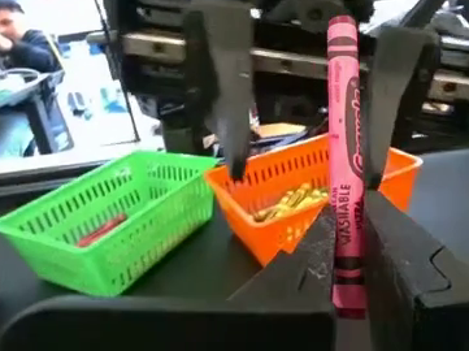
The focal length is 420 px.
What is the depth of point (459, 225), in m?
0.349
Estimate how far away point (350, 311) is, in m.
0.098
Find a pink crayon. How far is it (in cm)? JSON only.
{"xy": [343, 33], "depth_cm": 11.9}
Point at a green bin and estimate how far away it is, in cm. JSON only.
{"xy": [150, 186], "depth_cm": 43.9}
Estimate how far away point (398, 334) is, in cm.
6.9
